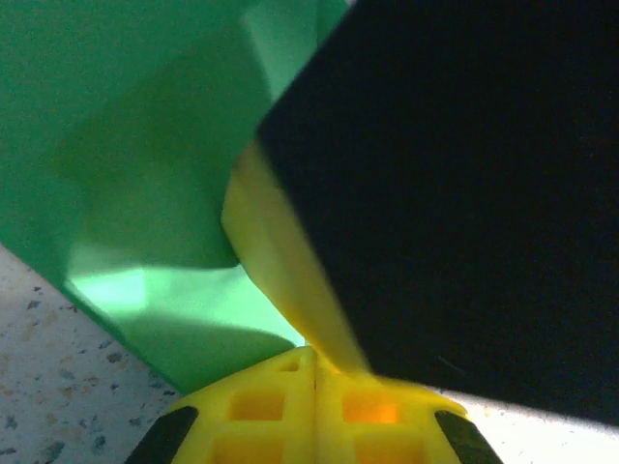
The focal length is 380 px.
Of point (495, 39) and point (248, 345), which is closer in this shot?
point (495, 39)

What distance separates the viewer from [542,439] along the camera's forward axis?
121 millimetres

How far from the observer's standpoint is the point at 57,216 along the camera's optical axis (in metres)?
0.08

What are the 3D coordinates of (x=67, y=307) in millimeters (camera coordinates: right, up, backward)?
(-50, -16, -77)

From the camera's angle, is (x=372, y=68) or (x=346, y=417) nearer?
(x=372, y=68)

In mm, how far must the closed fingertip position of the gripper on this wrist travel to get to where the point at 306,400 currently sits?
27

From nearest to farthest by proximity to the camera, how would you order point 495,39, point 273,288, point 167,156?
point 495,39 < point 273,288 < point 167,156

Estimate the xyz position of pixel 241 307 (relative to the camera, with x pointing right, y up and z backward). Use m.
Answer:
(-0.016, -0.017, -0.086)

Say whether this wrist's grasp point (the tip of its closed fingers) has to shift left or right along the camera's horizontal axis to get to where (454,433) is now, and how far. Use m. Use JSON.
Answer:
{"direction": "right", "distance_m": 0.021}

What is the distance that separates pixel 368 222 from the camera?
0.129 ft

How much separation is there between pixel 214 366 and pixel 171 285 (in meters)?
0.02

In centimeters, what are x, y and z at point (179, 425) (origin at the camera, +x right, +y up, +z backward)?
(-2.1, -3.1, -6.0)

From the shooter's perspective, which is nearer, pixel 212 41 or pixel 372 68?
pixel 372 68

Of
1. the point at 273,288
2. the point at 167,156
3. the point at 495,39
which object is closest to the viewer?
the point at 495,39

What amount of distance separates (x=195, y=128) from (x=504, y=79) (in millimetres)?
70

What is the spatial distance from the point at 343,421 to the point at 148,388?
46 millimetres

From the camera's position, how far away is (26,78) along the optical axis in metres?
0.08

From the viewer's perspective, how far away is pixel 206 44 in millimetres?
85

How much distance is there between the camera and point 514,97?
0.097 feet

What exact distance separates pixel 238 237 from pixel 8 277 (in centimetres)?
4.8

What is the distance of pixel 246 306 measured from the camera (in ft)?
0.28

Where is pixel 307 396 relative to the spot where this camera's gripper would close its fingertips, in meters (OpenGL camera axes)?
(-0.002, 0.004, 0.025)

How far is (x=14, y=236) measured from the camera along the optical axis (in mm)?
74

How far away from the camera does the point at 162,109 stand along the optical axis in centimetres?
8.4

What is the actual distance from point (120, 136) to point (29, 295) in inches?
1.47

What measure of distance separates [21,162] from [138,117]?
0.02 m
